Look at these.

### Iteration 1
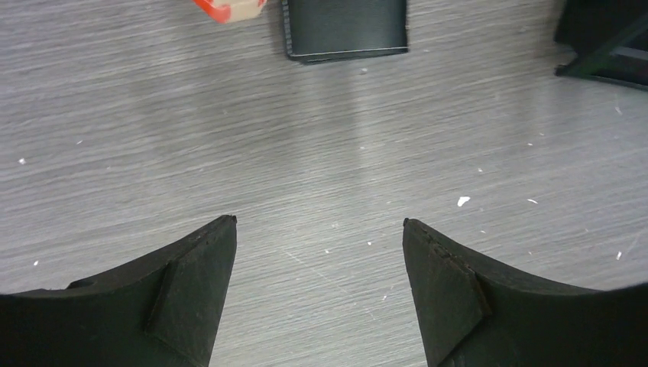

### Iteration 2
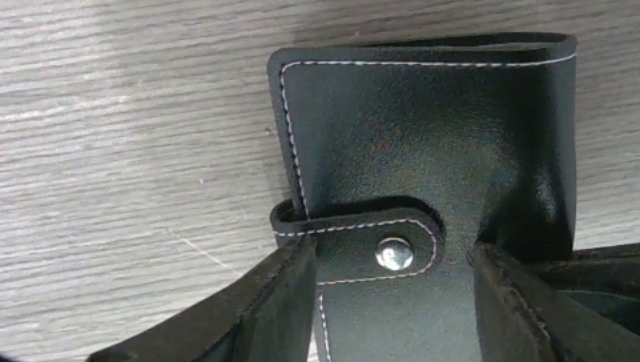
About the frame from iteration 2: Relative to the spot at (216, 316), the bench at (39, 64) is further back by 0.05 meters.
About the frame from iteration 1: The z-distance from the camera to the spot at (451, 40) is 0.22 meters.
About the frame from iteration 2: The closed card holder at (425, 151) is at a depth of 0.13 meters.
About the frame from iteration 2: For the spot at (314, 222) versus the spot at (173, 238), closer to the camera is the spot at (314, 222).
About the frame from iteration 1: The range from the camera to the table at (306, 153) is 0.23 meters.
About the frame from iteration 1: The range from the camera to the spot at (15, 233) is 0.22 meters.
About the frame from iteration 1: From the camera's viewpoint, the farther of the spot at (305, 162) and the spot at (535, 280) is the spot at (305, 162).
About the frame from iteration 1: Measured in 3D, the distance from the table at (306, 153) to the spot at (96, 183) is 0.14 meters.
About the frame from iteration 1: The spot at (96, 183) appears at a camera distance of 0.22 meters.
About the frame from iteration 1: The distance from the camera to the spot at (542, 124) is 0.25 meters.
